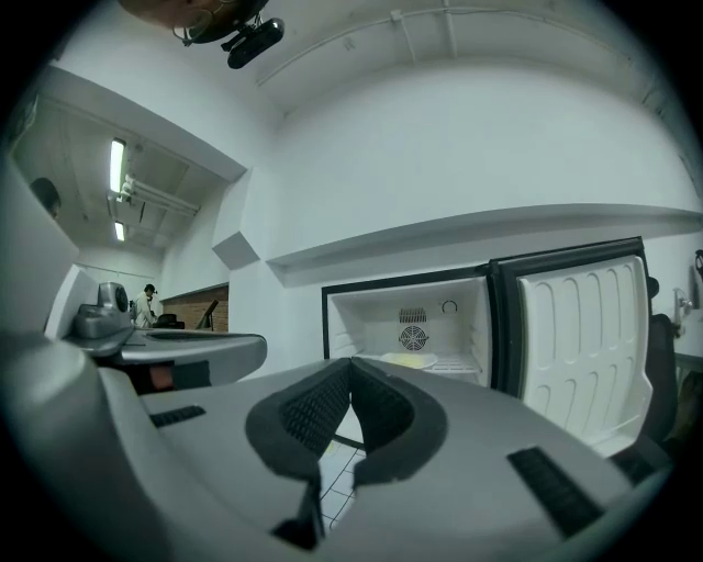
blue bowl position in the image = not in frame
the round fan grille range from camera (centimetres) = 50
